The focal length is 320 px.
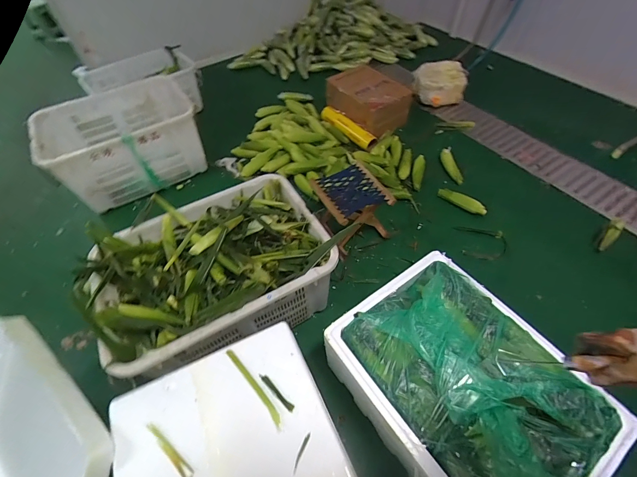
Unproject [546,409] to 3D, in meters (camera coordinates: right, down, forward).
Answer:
(0.499, 0.374, 0.693)

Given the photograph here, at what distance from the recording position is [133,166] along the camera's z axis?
4.965 ft

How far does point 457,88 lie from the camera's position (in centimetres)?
197.4

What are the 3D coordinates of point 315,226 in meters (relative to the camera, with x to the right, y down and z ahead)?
(-0.010, -0.038, 1.016)

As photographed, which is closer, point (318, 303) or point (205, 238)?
point (205, 238)

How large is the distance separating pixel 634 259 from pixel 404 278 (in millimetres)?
1064

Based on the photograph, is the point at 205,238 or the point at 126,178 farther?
the point at 126,178

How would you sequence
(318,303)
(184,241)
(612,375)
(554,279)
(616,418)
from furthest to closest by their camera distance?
(554,279), (318,303), (184,241), (616,418), (612,375)

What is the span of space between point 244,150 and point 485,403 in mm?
1615

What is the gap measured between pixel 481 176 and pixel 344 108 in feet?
2.825

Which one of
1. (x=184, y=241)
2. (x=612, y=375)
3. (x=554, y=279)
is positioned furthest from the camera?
(x=554, y=279)

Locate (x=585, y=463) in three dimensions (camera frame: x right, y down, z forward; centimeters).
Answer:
(54.5, 45.9, 64.5)

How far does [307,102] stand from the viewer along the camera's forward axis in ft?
6.781

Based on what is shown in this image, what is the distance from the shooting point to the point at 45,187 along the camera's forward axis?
164.4cm

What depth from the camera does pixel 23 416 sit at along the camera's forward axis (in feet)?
2.890

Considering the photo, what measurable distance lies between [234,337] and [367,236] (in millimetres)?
731

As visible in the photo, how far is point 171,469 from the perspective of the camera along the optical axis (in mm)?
632

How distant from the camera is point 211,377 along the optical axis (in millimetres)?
744

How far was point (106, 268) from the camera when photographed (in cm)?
92.8

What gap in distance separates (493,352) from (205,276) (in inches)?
31.01

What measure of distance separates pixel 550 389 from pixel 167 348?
0.902 meters

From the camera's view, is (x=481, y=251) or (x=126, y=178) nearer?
(x=481, y=251)

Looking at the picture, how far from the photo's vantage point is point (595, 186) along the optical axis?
5.033ft
